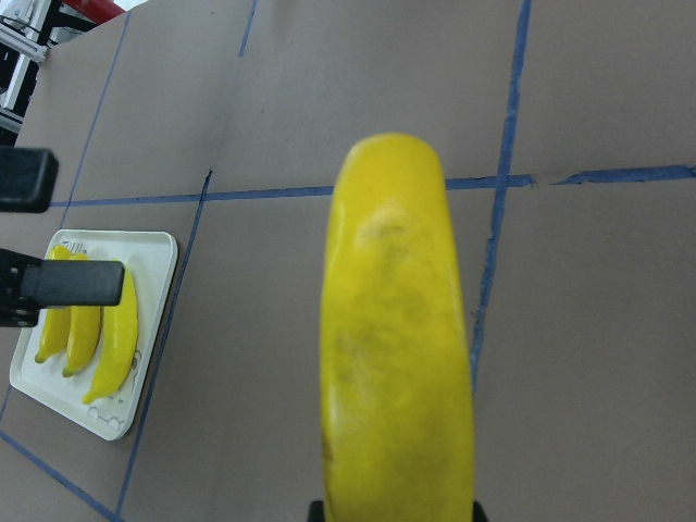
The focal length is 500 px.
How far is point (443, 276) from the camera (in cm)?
12.4
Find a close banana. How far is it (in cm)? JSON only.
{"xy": [397, 419], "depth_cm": 11.1}
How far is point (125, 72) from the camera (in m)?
0.91
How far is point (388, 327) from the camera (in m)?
0.12
